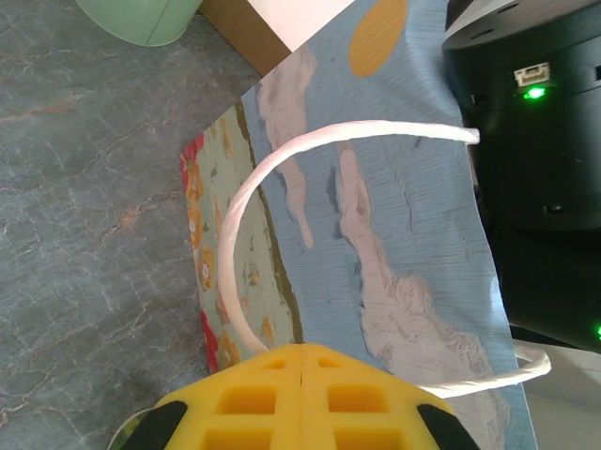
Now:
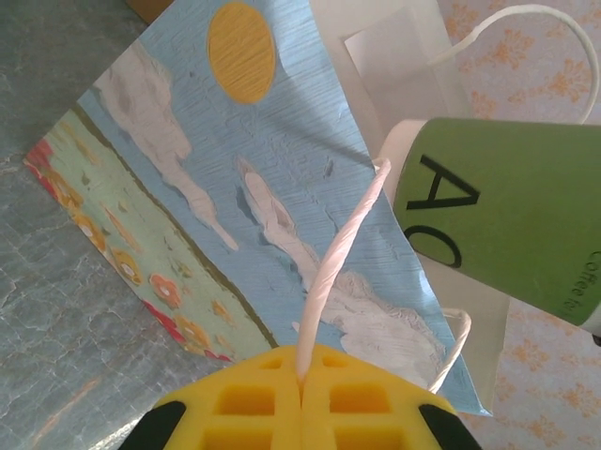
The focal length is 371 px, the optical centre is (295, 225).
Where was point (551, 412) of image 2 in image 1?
out of view
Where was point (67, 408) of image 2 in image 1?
hidden
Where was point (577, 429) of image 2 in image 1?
out of view
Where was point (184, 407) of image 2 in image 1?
on the gripper
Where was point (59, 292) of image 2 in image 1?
[177, 317]
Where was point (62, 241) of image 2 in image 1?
[183, 271]
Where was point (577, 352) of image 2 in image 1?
out of view
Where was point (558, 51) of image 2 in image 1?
out of view
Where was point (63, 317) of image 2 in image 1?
[178, 340]
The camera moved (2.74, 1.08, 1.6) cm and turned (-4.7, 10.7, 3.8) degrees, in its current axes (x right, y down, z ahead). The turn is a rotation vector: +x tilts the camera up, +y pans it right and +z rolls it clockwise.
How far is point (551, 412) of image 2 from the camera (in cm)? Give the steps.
Match in image 1: out of view, so can't triangulate
Depth ≈ 61.6 cm
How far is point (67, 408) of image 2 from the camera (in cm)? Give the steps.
Match in image 1: hidden, so can't triangulate
Depth ≈ 27.5 cm
